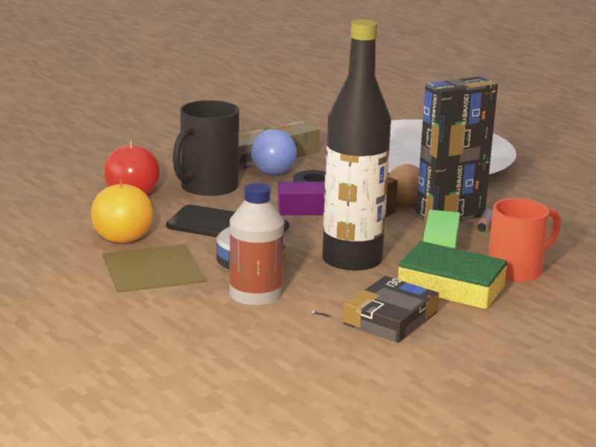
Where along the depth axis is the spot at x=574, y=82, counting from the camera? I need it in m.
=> Roughly 2.24 m from the viewpoint.
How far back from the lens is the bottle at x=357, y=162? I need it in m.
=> Roughly 1.43 m from the viewpoint.
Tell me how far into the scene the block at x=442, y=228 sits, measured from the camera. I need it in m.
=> About 1.52 m from the camera.
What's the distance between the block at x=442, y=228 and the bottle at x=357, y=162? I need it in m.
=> Around 0.16 m.
